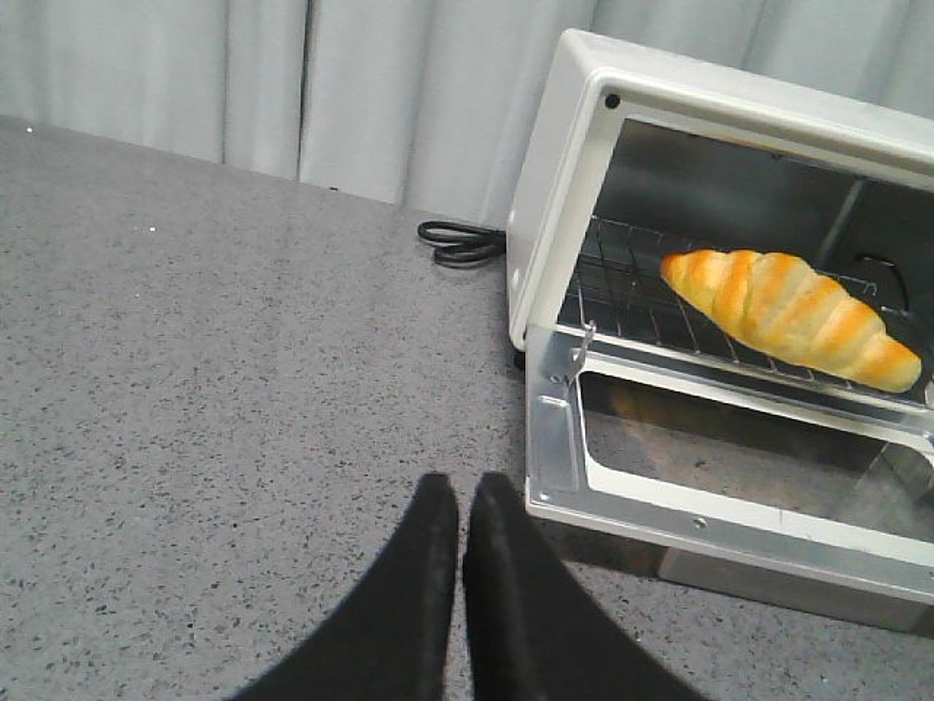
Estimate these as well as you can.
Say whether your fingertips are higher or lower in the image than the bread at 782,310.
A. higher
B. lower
B
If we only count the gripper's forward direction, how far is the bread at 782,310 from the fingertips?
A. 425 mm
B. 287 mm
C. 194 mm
B
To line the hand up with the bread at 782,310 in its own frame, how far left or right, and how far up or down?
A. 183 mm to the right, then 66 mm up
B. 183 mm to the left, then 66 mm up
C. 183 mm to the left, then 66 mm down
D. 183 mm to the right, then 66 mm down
D
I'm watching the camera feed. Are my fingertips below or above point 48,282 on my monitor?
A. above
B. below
B
